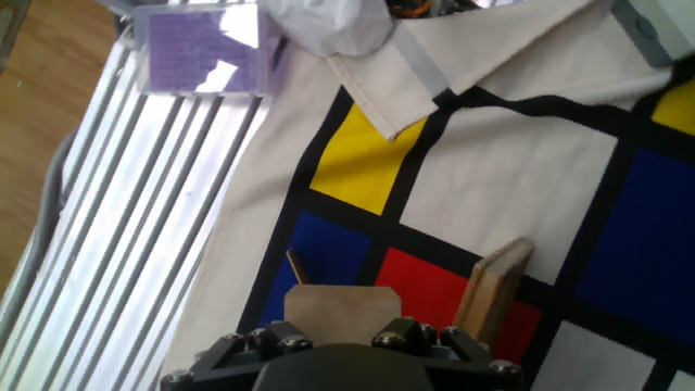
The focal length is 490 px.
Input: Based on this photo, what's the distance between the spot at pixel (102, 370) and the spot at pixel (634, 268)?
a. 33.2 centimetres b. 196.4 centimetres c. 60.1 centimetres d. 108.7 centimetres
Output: c. 60.1 centimetres
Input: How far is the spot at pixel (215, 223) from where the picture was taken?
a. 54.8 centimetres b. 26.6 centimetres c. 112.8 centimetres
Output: a. 54.8 centimetres
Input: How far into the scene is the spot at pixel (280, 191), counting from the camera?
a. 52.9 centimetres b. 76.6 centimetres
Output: a. 52.9 centimetres
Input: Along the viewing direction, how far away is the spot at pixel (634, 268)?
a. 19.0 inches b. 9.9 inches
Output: a. 19.0 inches
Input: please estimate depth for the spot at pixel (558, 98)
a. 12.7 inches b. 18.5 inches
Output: b. 18.5 inches
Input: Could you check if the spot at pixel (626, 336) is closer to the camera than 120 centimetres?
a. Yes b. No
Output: a. Yes
